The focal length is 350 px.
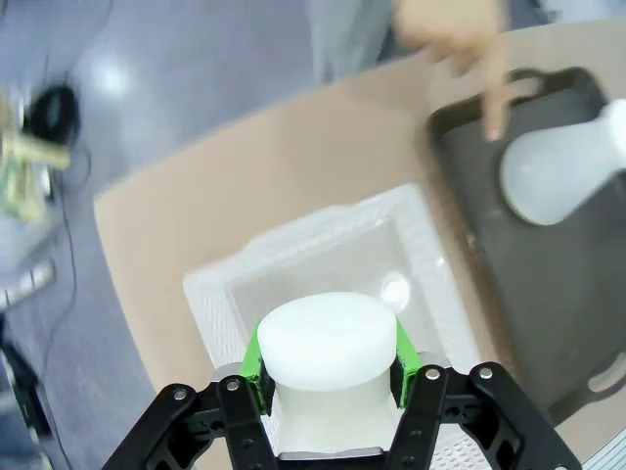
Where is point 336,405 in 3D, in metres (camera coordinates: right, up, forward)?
(0.008, -0.056, 0.111)

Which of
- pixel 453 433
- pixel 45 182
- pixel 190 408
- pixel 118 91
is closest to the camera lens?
pixel 190 408

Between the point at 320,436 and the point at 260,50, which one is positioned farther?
the point at 260,50

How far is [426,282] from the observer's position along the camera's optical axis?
0.311 metres

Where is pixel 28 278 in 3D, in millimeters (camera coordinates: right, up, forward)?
(-1342, -181, 1285)

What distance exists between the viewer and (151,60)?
1.331 meters

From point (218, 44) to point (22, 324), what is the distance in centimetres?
160.9

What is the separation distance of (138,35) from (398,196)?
1679 millimetres

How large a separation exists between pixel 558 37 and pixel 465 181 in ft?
1.009

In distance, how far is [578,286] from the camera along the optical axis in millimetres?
345

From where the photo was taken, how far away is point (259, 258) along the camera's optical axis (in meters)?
0.303

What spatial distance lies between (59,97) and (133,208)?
1541 millimetres

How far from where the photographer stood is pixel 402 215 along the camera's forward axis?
0.308 m

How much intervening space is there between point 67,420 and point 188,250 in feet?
5.119

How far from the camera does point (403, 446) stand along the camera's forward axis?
2.96 inches

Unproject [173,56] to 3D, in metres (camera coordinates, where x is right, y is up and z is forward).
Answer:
(-0.607, 0.803, 1.323)

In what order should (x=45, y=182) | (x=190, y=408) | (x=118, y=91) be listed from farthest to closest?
(x=118, y=91)
(x=45, y=182)
(x=190, y=408)

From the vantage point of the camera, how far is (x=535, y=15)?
1.216 m

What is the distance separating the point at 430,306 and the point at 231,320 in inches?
7.72

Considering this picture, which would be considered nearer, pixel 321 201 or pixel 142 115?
pixel 321 201

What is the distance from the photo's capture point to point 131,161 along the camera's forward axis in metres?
1.290

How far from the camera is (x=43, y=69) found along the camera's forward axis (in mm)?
1386

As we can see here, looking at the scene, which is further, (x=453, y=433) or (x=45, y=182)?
(x=45, y=182)
